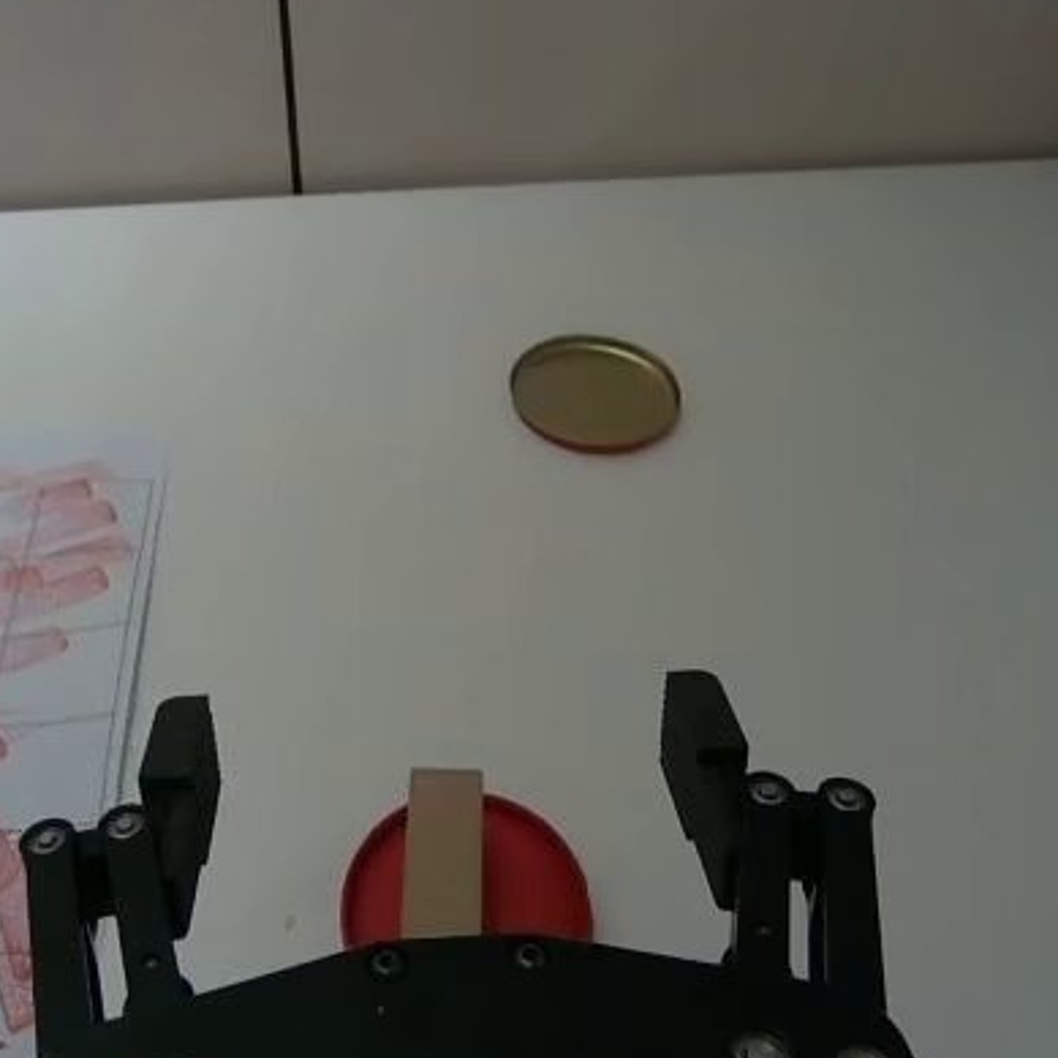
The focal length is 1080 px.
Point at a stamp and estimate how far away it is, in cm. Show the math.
Location: (441, 839)
Edges: (405, 852), (484, 853)
Size in the image = sqrt((484 - 405)^2 + (853 - 852)^2) = 79 px
Real size ≈ 1.8 cm
Distance from the camera = focal length * real size / size in the image = 1080 * 1.8 / 79 = 24.6 cm
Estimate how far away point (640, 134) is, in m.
0.531
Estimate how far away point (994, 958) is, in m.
0.268
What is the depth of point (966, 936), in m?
0.272
